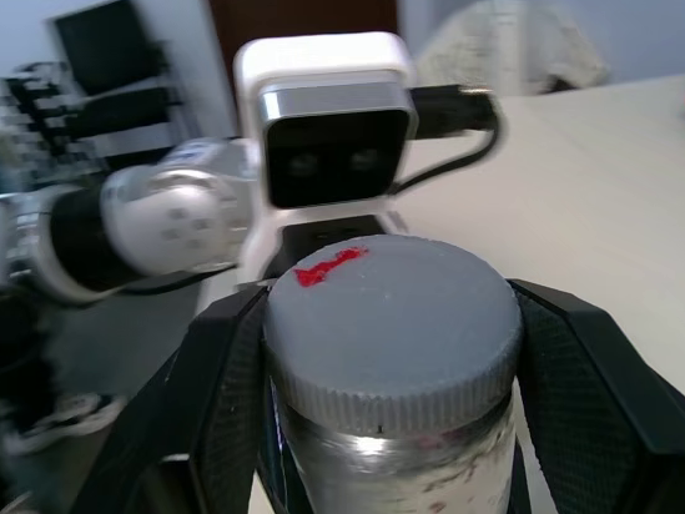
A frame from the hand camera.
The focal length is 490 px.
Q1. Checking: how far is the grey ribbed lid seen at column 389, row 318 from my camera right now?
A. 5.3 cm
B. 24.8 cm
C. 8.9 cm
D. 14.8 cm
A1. C.

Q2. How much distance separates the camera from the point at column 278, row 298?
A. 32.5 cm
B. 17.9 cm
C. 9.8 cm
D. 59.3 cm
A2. C.

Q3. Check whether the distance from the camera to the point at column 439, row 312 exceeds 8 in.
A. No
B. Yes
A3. A.

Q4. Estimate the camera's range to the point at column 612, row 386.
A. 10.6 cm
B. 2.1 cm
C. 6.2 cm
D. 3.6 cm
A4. C.

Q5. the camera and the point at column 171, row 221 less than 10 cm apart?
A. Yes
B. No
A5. B.

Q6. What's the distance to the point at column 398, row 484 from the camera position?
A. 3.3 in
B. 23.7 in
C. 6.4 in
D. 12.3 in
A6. A.

